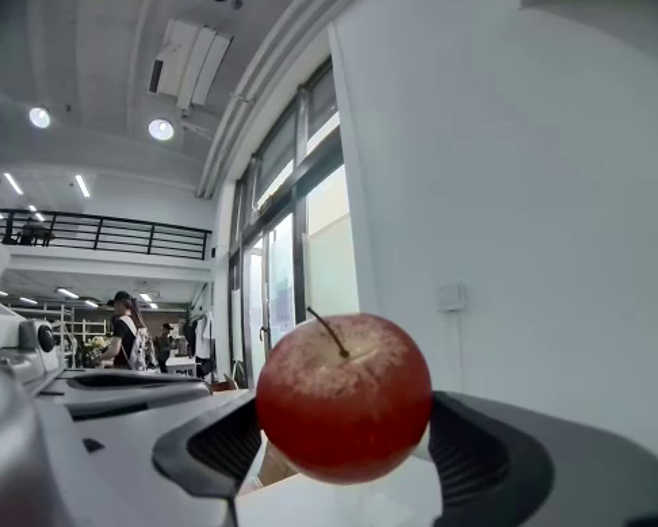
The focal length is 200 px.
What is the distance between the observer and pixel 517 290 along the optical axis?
0.400 meters

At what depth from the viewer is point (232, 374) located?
10.885ft

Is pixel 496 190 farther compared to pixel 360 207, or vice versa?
pixel 360 207

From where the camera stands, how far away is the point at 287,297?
195.4 cm

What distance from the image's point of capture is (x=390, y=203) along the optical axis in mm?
780

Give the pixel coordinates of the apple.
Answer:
[344, 398]

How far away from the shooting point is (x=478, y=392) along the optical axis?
0.415 m

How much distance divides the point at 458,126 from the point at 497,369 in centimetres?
78.9

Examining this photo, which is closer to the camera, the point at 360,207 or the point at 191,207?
the point at 360,207

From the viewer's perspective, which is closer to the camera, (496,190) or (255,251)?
(496,190)

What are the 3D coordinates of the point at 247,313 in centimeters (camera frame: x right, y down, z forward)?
(-121.3, 71.5, 285.3)

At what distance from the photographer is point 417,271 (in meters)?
0.648

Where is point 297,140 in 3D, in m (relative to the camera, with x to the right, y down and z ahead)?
(-0.374, -1.414, 2.202)

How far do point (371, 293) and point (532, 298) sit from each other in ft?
1.735

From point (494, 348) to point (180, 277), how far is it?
5.339 meters

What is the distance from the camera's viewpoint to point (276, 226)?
2.424 m

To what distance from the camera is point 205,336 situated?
3132 millimetres

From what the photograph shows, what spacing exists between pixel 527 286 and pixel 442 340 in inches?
11.35
